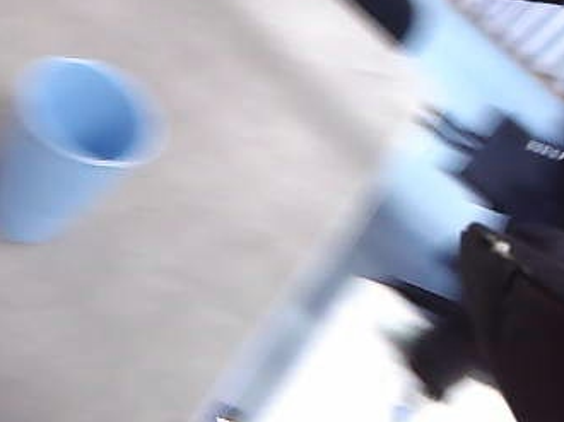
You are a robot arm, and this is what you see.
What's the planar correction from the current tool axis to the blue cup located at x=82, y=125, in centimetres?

7.6 centimetres to the left and 12.0 centimetres down

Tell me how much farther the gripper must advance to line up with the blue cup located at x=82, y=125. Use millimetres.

345 millimetres

